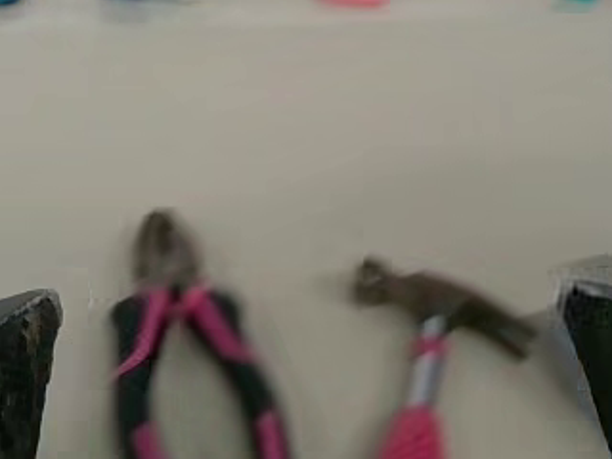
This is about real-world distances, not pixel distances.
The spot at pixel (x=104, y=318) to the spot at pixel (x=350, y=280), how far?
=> Straight-line distance, the spot at pixel (x=104, y=318) to the spot at pixel (x=350, y=280): 10.3 centimetres.
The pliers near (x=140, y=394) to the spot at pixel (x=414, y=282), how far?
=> Straight-line distance, the pliers near (x=140, y=394) to the spot at pixel (x=414, y=282): 12.0 centimetres.
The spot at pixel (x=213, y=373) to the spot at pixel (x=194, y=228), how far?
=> Straight-line distance, the spot at pixel (x=213, y=373) to the spot at pixel (x=194, y=228): 9.3 centimetres.
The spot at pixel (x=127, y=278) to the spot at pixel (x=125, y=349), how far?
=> Straight-line distance, the spot at pixel (x=127, y=278) to the spot at pixel (x=125, y=349): 6.0 centimetres.
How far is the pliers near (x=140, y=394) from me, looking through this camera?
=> From where the picture was taken, the pliers near (x=140, y=394) is about 22.5 centimetres away.
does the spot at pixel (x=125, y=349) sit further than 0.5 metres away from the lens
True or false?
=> false
